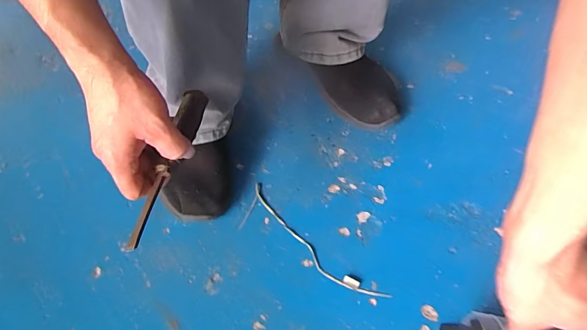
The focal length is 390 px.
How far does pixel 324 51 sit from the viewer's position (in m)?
0.606

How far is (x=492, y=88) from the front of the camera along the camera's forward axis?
0.699 meters

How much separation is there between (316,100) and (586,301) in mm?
432

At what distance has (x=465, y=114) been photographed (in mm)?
657

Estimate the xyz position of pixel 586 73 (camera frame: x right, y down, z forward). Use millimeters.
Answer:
(154, -48, 228)

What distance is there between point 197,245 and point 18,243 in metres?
0.231

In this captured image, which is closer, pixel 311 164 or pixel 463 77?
pixel 311 164

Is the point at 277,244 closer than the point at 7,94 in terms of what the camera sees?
Yes

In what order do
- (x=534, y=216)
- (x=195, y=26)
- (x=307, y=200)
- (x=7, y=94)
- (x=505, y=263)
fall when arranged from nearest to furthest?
(x=534, y=216) < (x=505, y=263) < (x=195, y=26) < (x=307, y=200) < (x=7, y=94)

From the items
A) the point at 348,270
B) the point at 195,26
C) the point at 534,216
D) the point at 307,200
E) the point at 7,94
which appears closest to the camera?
the point at 534,216

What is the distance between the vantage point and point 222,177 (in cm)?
50.8

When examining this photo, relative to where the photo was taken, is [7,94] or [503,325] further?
[7,94]

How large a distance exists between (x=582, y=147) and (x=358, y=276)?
0.919 ft

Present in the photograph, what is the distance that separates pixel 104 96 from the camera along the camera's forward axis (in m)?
0.310

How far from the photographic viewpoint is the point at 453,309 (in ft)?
1.485

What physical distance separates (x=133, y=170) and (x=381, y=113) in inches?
14.97

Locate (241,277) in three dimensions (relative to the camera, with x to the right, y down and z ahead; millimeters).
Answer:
(-63, 135, 460)

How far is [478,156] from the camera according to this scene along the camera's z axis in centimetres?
60.3

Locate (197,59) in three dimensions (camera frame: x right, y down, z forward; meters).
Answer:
(-0.106, -0.116, 0.428)

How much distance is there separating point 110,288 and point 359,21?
45.9 cm

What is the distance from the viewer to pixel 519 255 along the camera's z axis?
1.019 ft

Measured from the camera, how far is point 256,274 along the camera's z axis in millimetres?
465

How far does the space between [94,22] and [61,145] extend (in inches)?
13.66
